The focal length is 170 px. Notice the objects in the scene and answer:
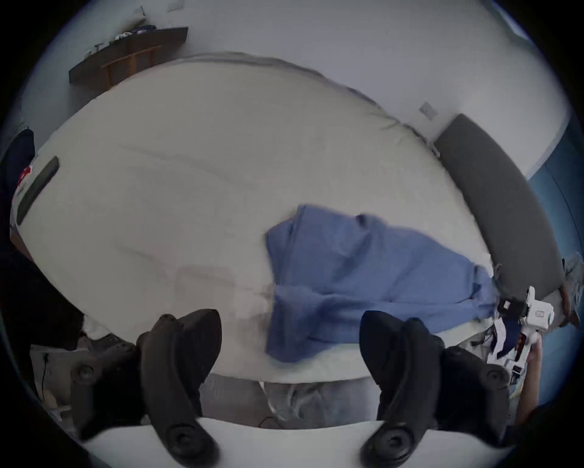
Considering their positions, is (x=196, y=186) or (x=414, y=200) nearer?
(x=196, y=186)

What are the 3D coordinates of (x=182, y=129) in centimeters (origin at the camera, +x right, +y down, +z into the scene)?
(-18.5, -17.8, 21.9)

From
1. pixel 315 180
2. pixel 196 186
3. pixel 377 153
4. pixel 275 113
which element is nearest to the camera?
pixel 196 186

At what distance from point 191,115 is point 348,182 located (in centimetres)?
32.2

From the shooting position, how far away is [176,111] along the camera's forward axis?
0.238 m

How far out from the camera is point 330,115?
423mm

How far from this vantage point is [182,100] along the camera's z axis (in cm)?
26.1

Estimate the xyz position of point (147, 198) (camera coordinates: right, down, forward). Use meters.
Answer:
(-0.168, -0.042, 0.153)

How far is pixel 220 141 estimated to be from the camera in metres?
0.229

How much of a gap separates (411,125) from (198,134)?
5.322 ft

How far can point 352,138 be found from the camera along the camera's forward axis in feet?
1.267

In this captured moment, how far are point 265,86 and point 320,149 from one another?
1.141 ft

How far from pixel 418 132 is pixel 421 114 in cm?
18.6

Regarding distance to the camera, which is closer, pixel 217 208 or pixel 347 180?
pixel 217 208

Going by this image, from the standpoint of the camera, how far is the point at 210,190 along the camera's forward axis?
0.185 m

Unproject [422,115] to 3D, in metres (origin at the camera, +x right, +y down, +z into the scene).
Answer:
(1.087, -0.990, 0.939)

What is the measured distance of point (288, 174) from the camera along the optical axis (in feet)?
0.780

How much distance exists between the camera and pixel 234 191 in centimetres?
19.5

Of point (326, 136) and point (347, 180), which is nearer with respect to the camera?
point (347, 180)

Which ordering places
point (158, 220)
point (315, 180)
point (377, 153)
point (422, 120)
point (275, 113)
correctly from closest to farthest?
point (158, 220)
point (315, 180)
point (275, 113)
point (377, 153)
point (422, 120)

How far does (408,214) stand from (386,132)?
489 mm

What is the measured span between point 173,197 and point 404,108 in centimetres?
161.7

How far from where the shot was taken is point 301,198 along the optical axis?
0.223 metres
